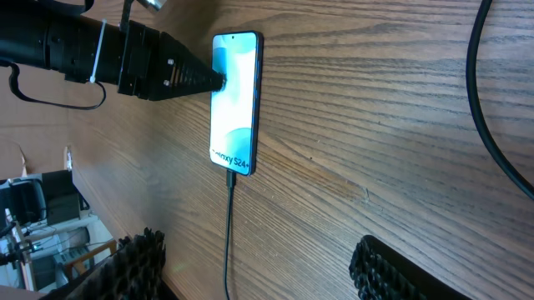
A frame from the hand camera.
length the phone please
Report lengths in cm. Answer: 15.5 cm
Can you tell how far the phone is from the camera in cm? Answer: 29.5 cm
